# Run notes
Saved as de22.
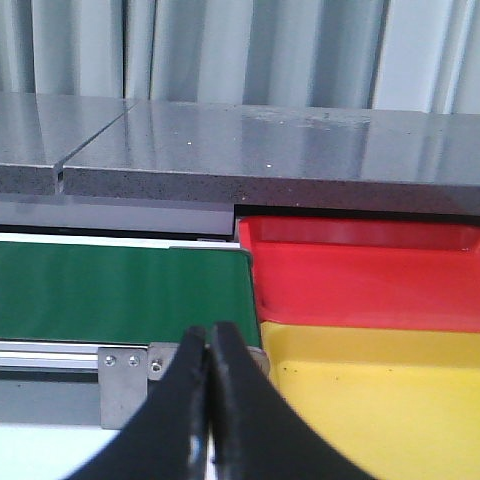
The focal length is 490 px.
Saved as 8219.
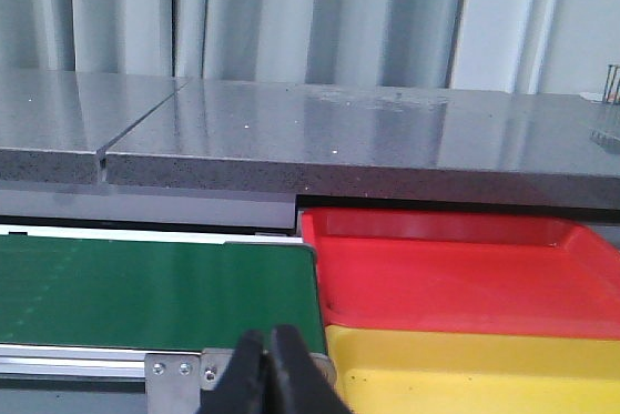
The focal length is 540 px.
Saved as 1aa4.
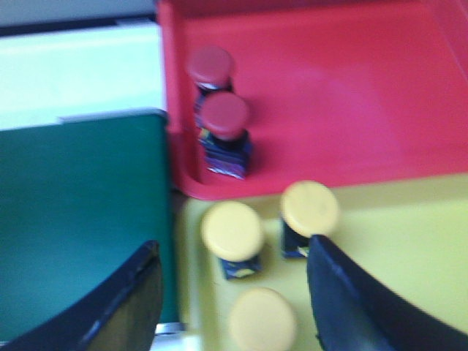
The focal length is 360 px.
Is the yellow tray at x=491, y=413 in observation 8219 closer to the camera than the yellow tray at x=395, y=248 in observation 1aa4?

no

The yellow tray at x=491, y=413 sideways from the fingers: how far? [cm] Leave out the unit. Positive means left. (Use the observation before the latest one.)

-15.3

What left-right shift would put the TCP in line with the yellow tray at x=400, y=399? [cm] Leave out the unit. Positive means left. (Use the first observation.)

-14.5

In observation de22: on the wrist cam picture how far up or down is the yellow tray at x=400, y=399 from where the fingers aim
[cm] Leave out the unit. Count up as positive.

-18.8

